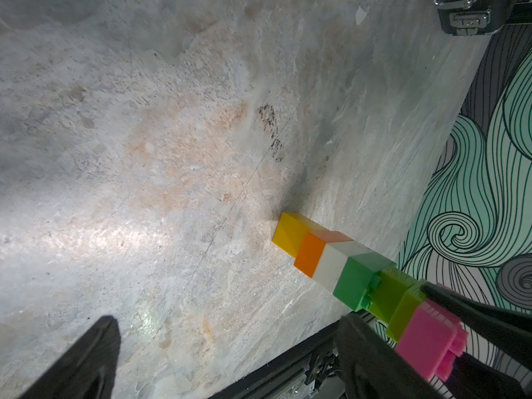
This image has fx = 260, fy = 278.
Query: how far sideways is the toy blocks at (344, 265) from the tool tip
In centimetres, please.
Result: Close to 9.1 cm to the right.
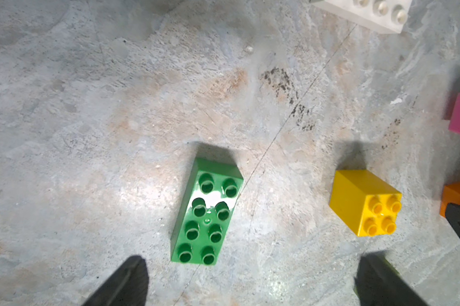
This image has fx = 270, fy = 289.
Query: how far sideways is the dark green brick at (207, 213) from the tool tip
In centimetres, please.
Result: Close to 3.0 cm to the left.
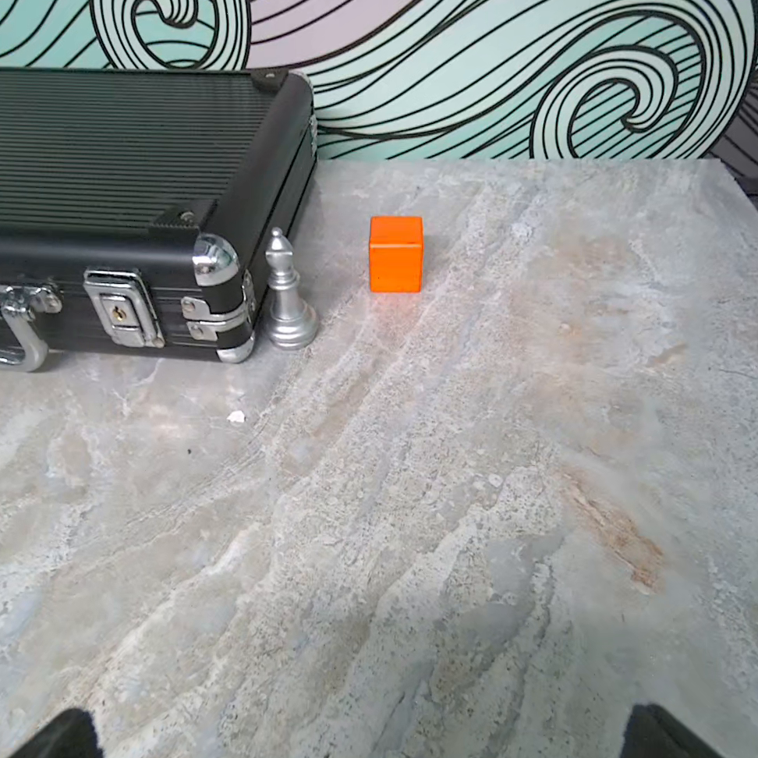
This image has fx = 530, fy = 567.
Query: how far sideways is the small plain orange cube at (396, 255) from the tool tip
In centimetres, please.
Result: Close to 2.2 cm to the right.
